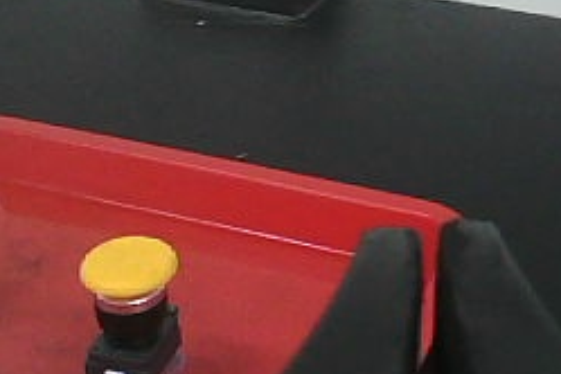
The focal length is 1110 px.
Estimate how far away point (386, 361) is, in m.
0.087
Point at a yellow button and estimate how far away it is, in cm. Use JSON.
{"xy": [136, 266], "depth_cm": 45.8}
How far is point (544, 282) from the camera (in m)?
0.589
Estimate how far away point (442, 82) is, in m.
0.809
